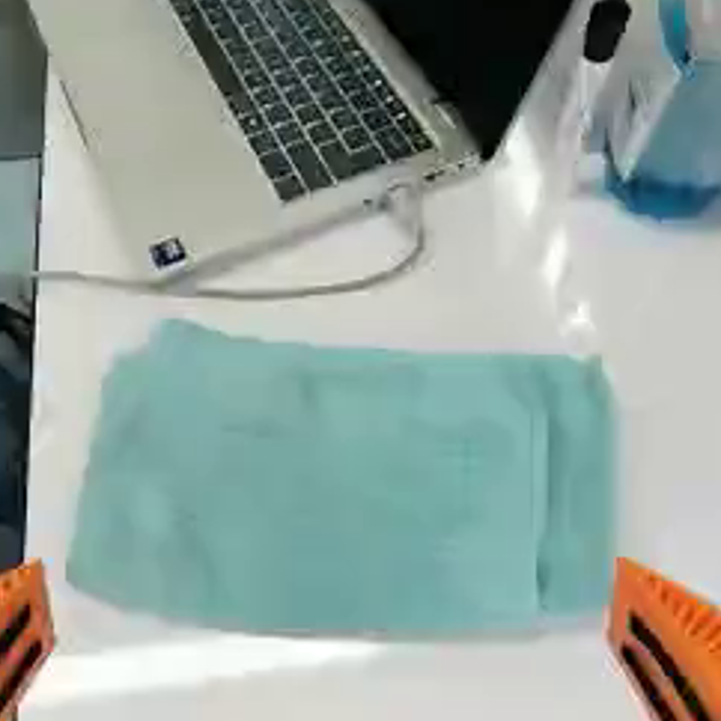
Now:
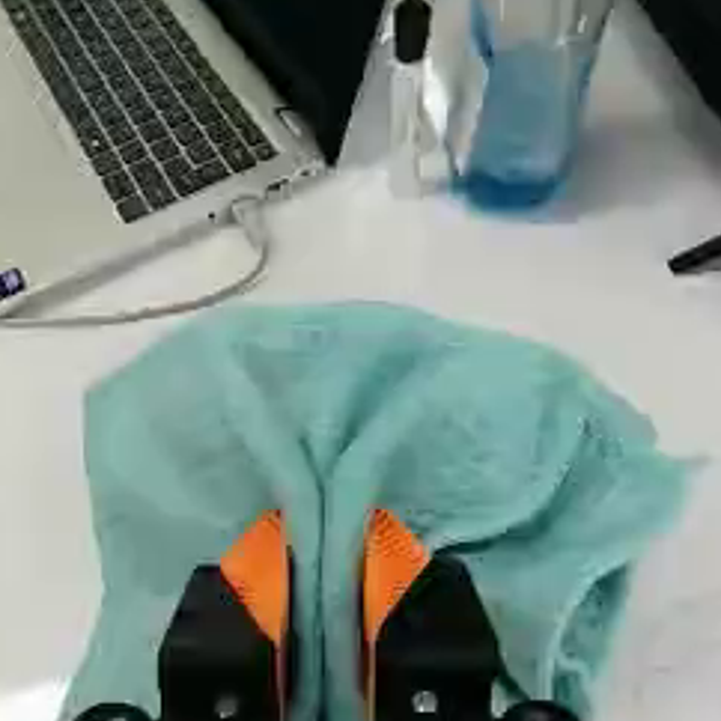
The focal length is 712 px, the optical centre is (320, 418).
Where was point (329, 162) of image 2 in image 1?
[485, 156]
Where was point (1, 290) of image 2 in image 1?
[162, 258]
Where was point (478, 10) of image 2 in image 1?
[676, 17]
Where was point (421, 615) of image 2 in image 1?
moved
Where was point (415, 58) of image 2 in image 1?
[604, 58]
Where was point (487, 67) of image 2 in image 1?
[679, 73]
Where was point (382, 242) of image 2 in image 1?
[536, 240]
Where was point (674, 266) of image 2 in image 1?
out of view
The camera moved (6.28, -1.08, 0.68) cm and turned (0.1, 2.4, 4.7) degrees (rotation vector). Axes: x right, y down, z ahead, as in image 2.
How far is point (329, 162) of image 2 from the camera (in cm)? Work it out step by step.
In image 1: (485, 156)
Lens distortion: small
Without the rotation = (485, 156) rotated by (-0.1, -2.4, -4.7) degrees = (432, 148)
Shift in x = 432 - 329 = 103 px
Pixels from centre = 432 - 320 = 112 px
Depth = (focal length · move right - pixels from centre · move ahead) / shift = (712 · 6.28 - 112 · 0.68) / 103 = (4471.36 - 76.16) / 103 = 4395.2 / 103 = 42.7 cm
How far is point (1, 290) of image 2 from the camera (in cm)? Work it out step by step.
In image 1: (162, 258)
Lens distortion: small
Without the rotation = (162, 258) rotated by (-0.1, -2.4, -4.7) degrees = (118, 272)
Shift in x = 118 - 1 = 117 px
Pixels from centre = 118 - 320 = -202 px
Depth = (focal length · move right - pixels from centre · move ahead) / shift = (712 · 6.28 - (-202) · 0.68) / 117 = (4471.36 - (-137.36)) / 117 = 4608.72 / 117 = 39.4 cm
